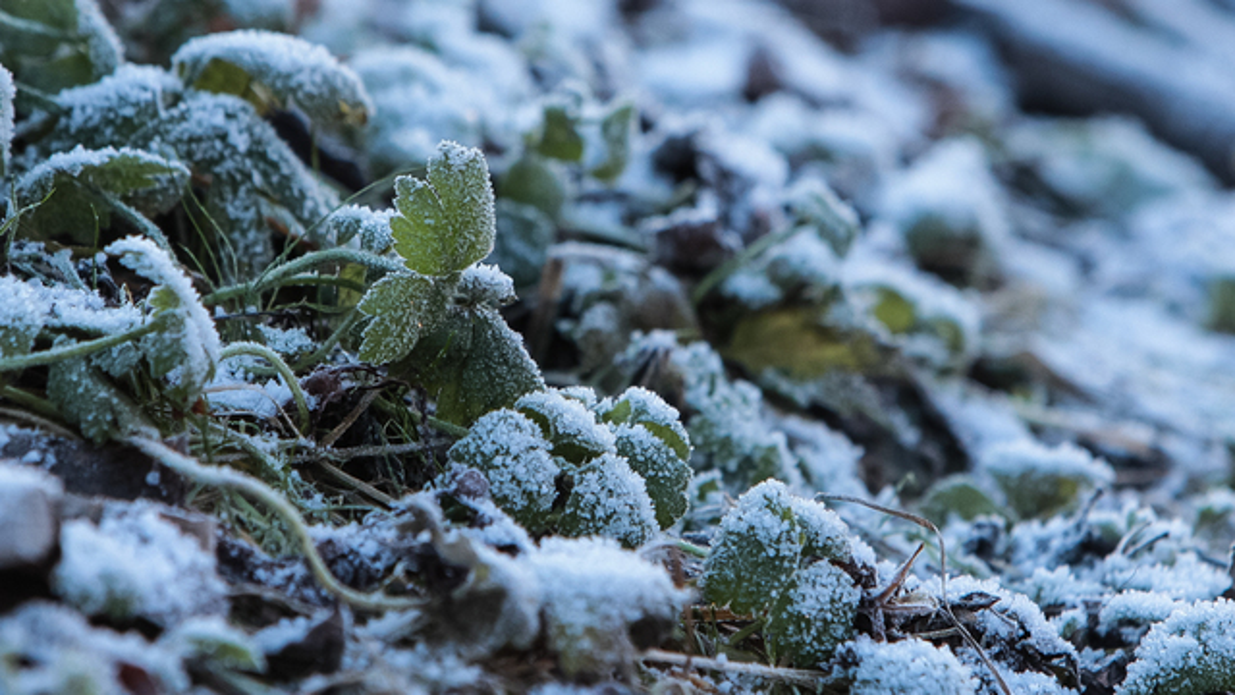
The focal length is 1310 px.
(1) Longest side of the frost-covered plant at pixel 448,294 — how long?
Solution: approximately 47mm
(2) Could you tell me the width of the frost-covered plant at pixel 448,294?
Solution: approximately 26mm
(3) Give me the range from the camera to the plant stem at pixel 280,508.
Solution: approximately 191mm
